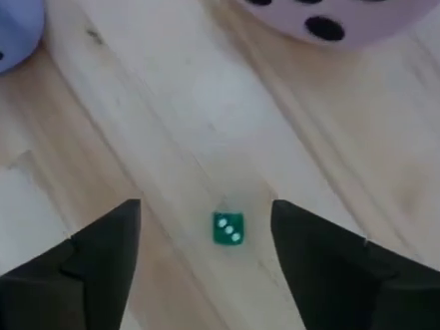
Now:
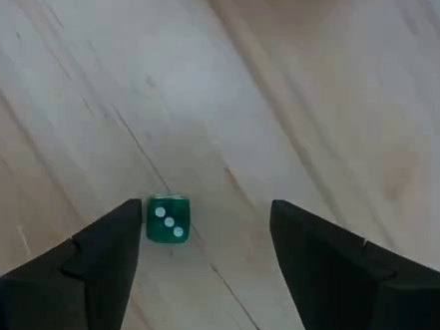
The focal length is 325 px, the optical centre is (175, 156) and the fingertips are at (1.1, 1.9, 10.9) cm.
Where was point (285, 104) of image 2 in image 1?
[312, 136]
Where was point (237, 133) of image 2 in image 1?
[275, 160]
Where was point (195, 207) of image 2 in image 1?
[247, 218]
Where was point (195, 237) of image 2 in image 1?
[248, 241]
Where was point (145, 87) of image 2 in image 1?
[205, 128]
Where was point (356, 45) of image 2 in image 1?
[371, 91]
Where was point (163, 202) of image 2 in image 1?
[223, 216]
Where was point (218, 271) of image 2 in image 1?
[264, 266]
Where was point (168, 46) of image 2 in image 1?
[220, 97]
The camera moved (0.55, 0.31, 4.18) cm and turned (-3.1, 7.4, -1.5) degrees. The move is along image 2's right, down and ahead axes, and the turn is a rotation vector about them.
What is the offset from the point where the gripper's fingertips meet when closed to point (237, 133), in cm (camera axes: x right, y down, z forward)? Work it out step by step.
In image 1: (275, 160)
Lens distortion: small
With the camera's turn undone = (275, 160) rotated by (3.1, -7.4, 1.5) degrees = (231, 145)
Parallax in y = 145 - 133 = 12 px
Pixels from centre = 145 - 156 = -11 px
Depth = (focal length * move down - pixels from centre * move ahead) / parallax = (325 * 0.31 - (-11) * 4.18) / 12 = (100.75 - (-45.98)) / 12 = 146.73 / 12 = 12.2 cm
Right of the camera = (x - centre x) * depth / focal length = (237 - 175) * 12.2 / 325 = 2.3 cm
Down from the camera = (y - centre y) * depth / focal length = (133 - 156) * 12.2 / 325 = -0.9 cm
From the fingertips = (right, down, depth) - fingertips = (2.3, -0.9, 12.2) - (1.1, 1.9, 10.9) = (1.2, -2.8, 1.3) cm
If I closed now, would that point be between the fingertips? no
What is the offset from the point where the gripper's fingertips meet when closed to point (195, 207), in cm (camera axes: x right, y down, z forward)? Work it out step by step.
In image 1: (247, 218)
Lens distortion: small
With the camera's turn undone = (247, 218) rotated by (3.1, -7.4, 1.5) degrees = (202, 200)
Parallax in x = 202 - 195 = 7 px, too small to triangulate
Depth by eye: about 11.5 cm
Right of the camera = (x - centre x) * depth / focal length = (195 - 175) * 11.5 / 325 = 0.7 cm
Down from the camera = (y - centre y) * depth / focal length = (207 - 156) * 11.5 / 325 = 1.8 cm
From the fingertips = (right, down, depth) - fingertips = (0.7, 1.8, 11.5) - (1.1, 1.9, 10.9) = (-0.4, -0.1, 0.6) cm
If I closed now, would that point be between the fingertips? maybe
